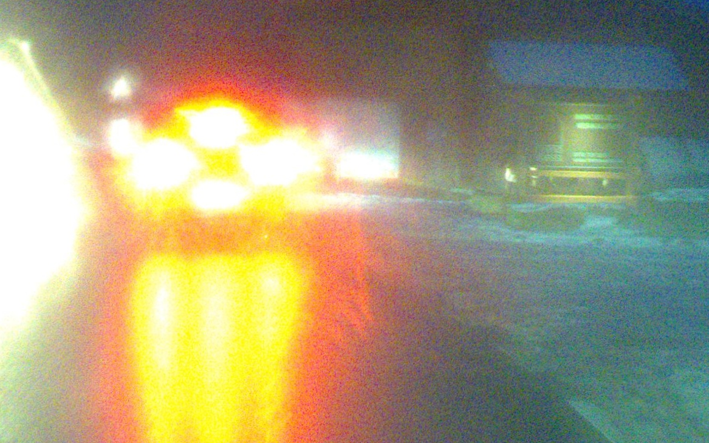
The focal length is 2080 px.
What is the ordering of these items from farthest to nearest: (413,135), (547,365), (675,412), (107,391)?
(413,135)
(547,365)
(107,391)
(675,412)

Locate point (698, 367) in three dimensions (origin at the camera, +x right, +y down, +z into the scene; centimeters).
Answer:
(222, 93, 1340)

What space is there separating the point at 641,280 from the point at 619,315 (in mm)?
3154

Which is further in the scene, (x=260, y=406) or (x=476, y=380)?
(x=476, y=380)

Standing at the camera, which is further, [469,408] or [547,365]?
[547,365]

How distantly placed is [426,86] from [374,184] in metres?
3.02

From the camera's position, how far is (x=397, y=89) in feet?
182

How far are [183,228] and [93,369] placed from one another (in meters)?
13.1

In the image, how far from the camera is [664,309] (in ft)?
56.0

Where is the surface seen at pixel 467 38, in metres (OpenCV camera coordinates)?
(2.86, -4.60, 52.66)

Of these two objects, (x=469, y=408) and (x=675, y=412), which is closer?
(x=675, y=412)

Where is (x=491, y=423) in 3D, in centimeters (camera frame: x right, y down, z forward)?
(69, 102, 1059)

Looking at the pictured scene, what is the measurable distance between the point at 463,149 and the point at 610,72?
2180 cm

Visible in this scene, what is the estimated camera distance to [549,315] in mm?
16309

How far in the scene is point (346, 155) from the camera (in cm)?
5557

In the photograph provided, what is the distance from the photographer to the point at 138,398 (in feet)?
37.8

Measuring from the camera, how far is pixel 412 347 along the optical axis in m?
14.0

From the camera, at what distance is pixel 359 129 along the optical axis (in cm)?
5539

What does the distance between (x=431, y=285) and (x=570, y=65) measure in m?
12.4

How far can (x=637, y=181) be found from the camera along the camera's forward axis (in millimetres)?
32424

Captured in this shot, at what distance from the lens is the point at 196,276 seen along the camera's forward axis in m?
25.8

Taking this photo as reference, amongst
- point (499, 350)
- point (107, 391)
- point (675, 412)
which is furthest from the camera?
point (499, 350)

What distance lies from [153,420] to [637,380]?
3.07 m
